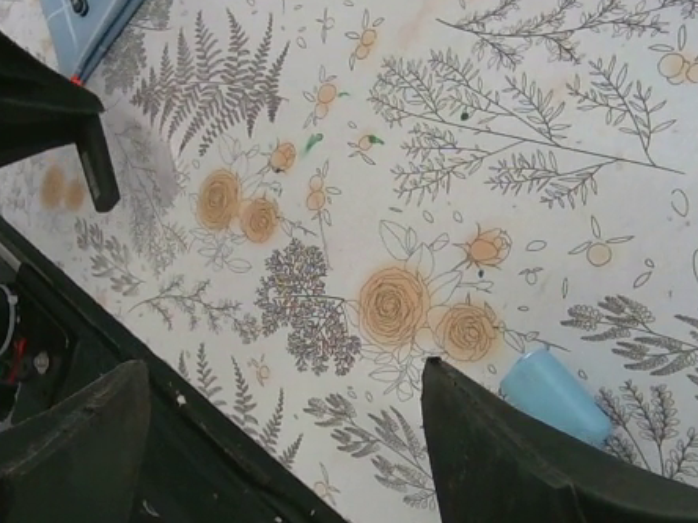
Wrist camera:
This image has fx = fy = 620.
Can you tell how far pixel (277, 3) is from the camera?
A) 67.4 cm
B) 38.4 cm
B
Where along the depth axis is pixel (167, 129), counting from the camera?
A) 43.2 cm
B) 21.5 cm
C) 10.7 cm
A
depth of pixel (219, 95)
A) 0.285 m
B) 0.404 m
B
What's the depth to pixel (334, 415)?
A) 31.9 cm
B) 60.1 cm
A
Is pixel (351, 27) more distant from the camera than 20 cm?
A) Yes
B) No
A
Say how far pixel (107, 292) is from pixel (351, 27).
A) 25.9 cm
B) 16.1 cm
A
